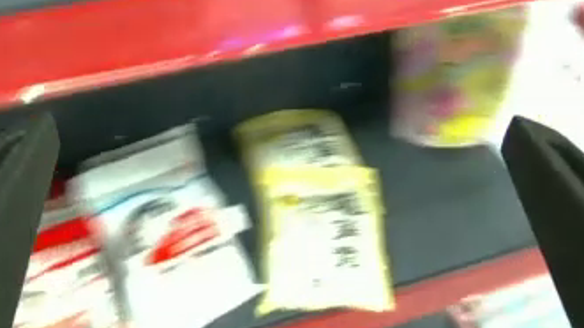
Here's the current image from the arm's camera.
How far off is the spot at column 292, row 200 from whoever took this picture in cm? Number only.

68.4

Where along the depth axis is the spot at column 184, row 141, counting from the camera in cm? Number only.

68.4

the depth at the spot at column 302, row 161 in cm? Number only.

72.9

Please tell me the depth of the spot at column 214, row 74 as seen from the camera. [cm] Number only.

70.9

How much distance separates the camera from the spot at column 510, row 223 in cm? Number only.

71.6

